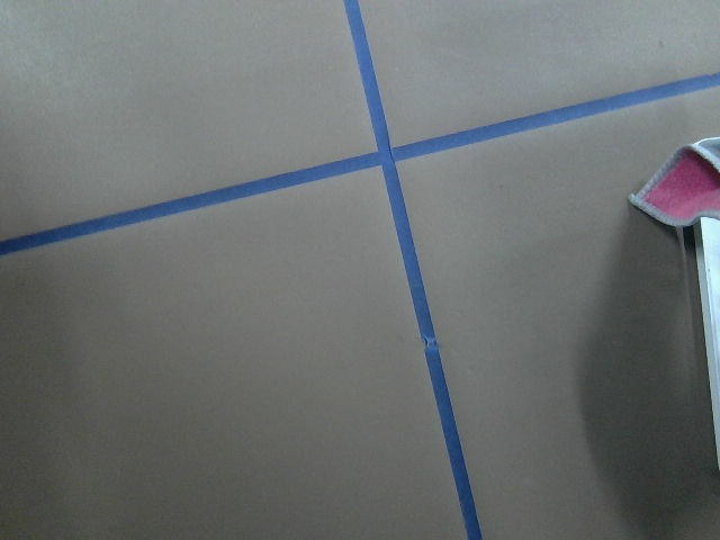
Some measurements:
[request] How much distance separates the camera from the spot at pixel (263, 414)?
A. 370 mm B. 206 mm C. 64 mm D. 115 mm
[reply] A
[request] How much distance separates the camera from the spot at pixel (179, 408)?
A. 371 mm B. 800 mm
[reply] A
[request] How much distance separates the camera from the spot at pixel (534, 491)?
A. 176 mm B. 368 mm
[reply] B
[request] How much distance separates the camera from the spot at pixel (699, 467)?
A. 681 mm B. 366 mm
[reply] B
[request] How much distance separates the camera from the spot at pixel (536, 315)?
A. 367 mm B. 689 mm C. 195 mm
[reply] A
